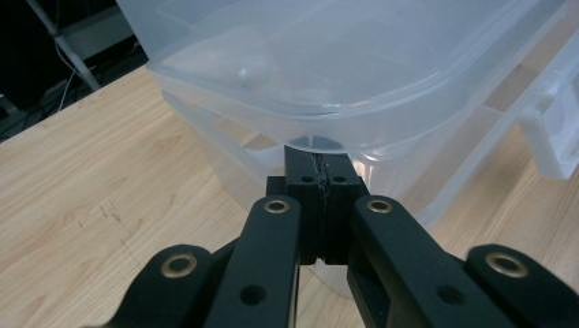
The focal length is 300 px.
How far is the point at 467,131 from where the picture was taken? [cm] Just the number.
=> 26.2
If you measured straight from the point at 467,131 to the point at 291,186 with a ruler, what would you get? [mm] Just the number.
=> 239
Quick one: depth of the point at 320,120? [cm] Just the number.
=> 11.1
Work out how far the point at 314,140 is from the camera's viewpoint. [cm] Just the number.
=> 11.5
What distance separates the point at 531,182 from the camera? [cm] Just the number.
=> 22.0
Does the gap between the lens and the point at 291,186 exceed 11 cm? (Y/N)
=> N
